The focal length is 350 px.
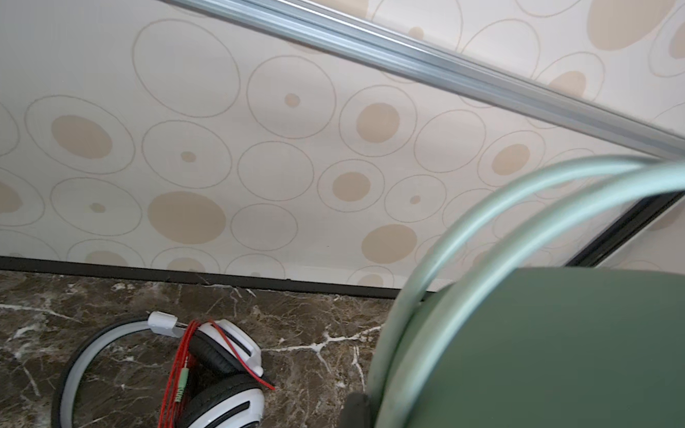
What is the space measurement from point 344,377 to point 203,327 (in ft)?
0.747

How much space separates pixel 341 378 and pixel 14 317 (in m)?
0.440

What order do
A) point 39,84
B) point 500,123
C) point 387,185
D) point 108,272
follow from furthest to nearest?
point 108,272
point 387,185
point 500,123
point 39,84

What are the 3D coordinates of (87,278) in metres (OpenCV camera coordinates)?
(-0.368, 0.088, 0.545)

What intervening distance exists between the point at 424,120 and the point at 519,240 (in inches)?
16.26

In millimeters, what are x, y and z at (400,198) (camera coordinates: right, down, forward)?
(96, -23, 552)

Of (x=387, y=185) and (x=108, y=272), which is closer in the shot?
(x=387, y=185)

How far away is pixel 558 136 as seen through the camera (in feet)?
1.587

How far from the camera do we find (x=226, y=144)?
1.514 feet

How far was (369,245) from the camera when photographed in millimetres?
629

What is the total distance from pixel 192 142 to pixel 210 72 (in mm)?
97

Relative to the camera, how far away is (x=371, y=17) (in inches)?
14.16

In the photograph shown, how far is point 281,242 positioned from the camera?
601 millimetres

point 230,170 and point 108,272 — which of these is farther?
point 108,272

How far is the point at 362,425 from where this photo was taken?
0.073 metres

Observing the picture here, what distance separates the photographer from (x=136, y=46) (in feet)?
1.221

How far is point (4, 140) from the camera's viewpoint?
1.425 feet

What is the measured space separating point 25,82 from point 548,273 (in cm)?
50.6

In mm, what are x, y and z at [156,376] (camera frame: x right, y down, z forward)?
(-245, 203, 487)

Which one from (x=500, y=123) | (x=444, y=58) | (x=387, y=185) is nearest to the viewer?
(x=444, y=58)

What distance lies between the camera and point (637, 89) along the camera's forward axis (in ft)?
1.419

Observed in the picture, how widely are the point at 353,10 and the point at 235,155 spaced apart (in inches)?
8.99
